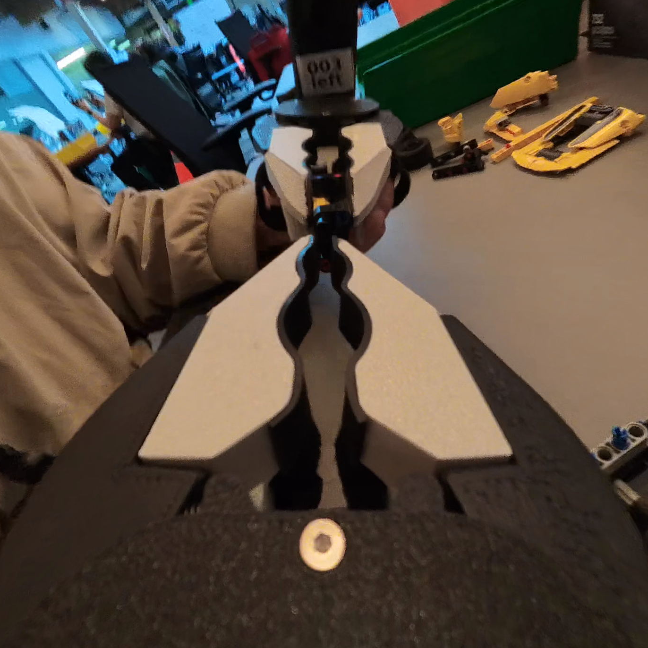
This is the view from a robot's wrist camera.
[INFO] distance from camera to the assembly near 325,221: 14.8 cm
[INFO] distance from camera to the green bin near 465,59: 46.0 cm
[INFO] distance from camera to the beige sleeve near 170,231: 37.8 cm
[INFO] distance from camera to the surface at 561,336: 22.8 cm
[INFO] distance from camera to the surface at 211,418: 7.3 cm
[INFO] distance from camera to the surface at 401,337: 8.9 cm
